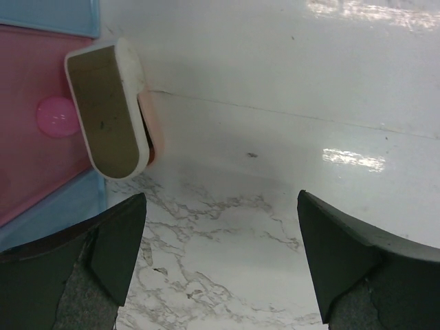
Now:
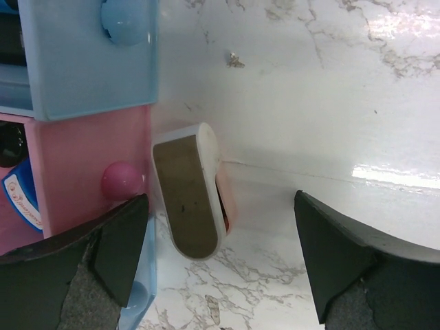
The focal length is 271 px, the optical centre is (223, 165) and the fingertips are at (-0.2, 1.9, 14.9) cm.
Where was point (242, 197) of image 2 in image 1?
[171, 130]
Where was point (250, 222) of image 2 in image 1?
[178, 155]
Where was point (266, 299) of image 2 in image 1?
[196, 236]
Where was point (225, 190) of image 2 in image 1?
[150, 116]
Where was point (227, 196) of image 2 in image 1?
[153, 124]
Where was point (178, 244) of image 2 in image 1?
[97, 163]
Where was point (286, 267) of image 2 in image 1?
[213, 201]
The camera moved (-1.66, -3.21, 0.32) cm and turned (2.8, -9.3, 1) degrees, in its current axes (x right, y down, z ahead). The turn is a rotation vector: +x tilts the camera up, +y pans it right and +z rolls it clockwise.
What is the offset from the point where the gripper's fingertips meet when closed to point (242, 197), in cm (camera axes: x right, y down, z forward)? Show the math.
In image 1: (171, 130)
Lens distortion: small
With the camera's turn undone = (171, 130) rotated by (-2.8, 9.3, -1) degrees = (215, 144)
Parallax in y = 144 - 197 = -53 px
Pixels from centre = 144 - 165 = -21 px
Depth = (focal length * move down - pixels from centre * move ahead) / parallax = (271 * (-3.21) - (-21) * 0.32) / (-53) = (-869.91 - (-6.72)) / (-53) = -863.19 / (-53) = 16.3 cm
Right of the camera = (x - centre x) * depth / focal length = (242 - 223) * 16.3 / 271 = 1.1 cm
Down from the camera = (y - centre y) * depth / focal length = (197 - 165) * 16.3 / 271 = 1.9 cm
From the fingertips = (right, down, depth) - fingertips = (1.1, 1.9, 16.3) - (-0.2, 1.9, 14.9) = (1.3, 0.0, 1.4) cm
Between the fingers? maybe
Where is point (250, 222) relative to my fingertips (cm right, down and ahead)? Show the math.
In image 1: (178, 155)
Lens distortion: small
With the camera's turn undone = (178, 155) rotated by (-2.8, 9.3, -1) degrees = (222, 169)
Parallax in y = 169 - 222 = -53 px
Pixels from centre = 169 - 165 = 4 px
Depth = (focal length * move down - pixels from centre * move ahead) / parallax = (271 * (-3.21) - 4 * 0.32) / (-53) = (-869.91 - 1.28) / (-53) = -871.19 / (-53) = 16.4 cm
Right of the camera = (x - centre x) * depth / focal length = (250 - 223) * 16.4 / 271 = 1.6 cm
Down from the camera = (y - centre y) * depth / focal length = (222 - 165) * 16.4 / 271 = 3.4 cm
From the fingertips = (right, down, depth) - fingertips = (1.6, 3.4, 16.4) - (-0.2, 1.9, 14.9) = (1.8, 1.5, 1.5) cm
Between the fingers? no
